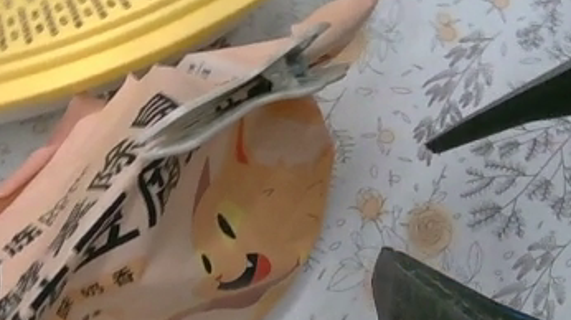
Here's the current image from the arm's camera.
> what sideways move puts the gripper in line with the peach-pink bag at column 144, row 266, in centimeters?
Left by 1.6 centimeters.
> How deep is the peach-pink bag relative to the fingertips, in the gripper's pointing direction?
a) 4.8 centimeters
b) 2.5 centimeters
a)
